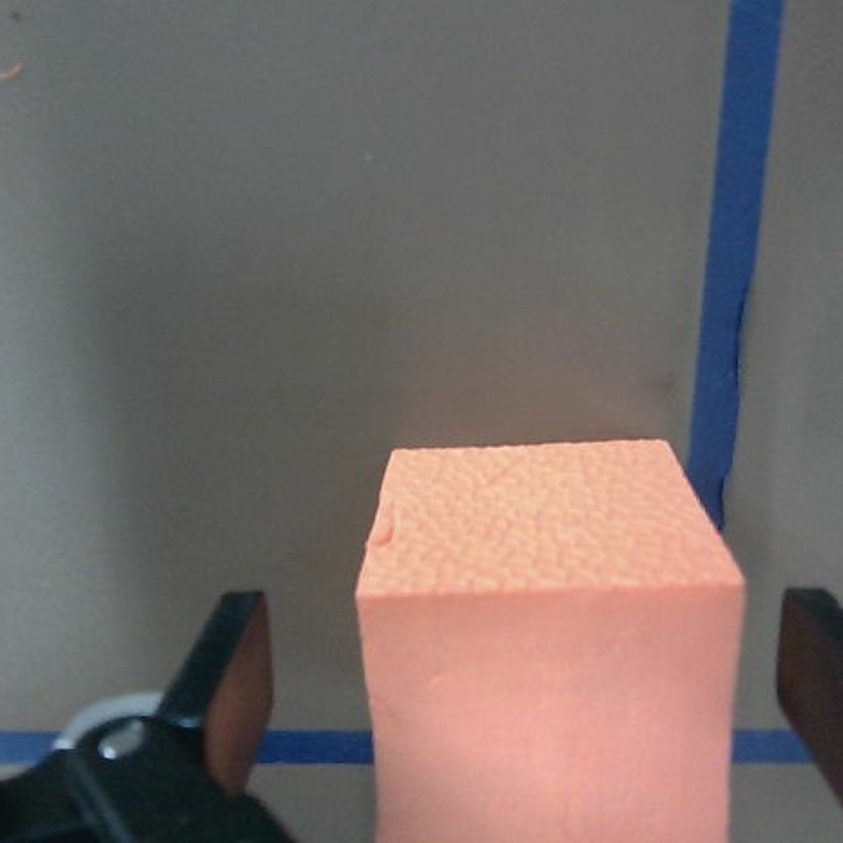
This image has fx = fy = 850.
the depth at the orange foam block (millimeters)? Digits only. 133
